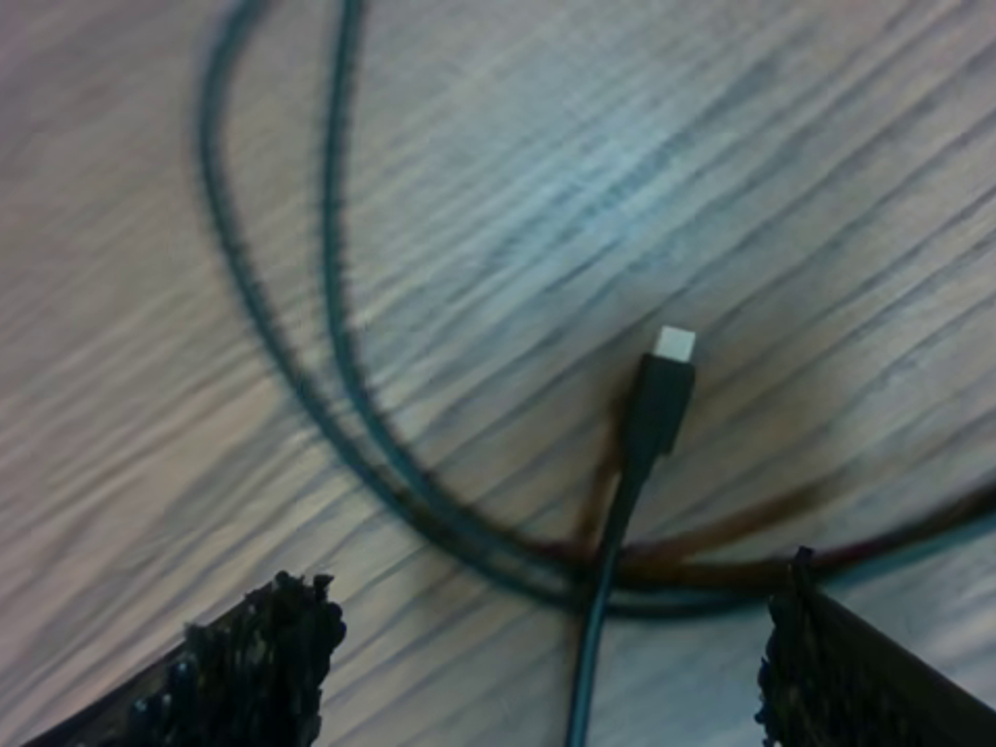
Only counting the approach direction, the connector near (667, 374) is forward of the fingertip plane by 6.2 centimetres.
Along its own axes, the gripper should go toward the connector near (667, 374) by 2.4 centimetres right and 0.9 centimetres up.
